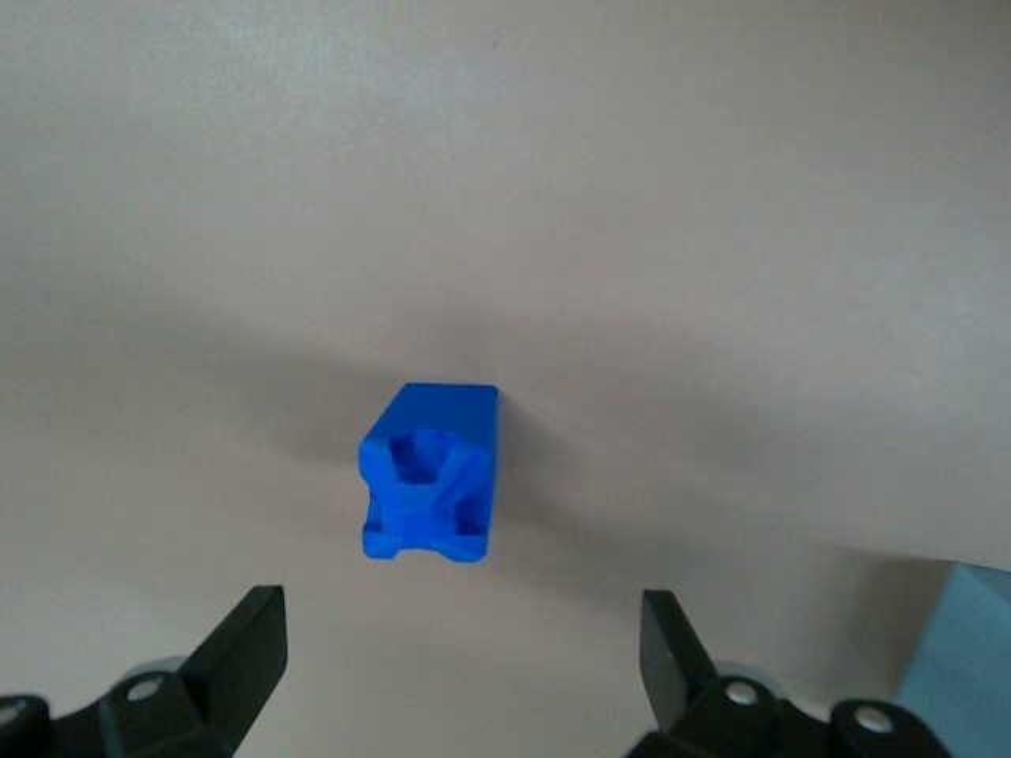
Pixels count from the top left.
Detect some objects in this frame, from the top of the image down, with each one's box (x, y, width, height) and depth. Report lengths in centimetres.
1. blue plastic block: [359, 384, 140, 178], 21.6 cm
2. blue plastic block: [897, 564, 114, 194], 29.1 cm

